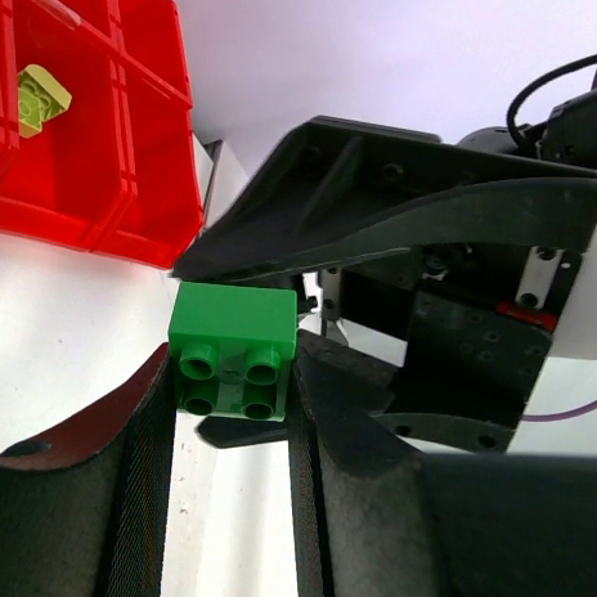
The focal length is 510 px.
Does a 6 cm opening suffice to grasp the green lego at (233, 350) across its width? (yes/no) yes
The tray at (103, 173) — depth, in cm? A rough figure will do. 44
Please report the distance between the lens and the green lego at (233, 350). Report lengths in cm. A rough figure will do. 12
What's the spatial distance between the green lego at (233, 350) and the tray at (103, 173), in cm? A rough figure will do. 36
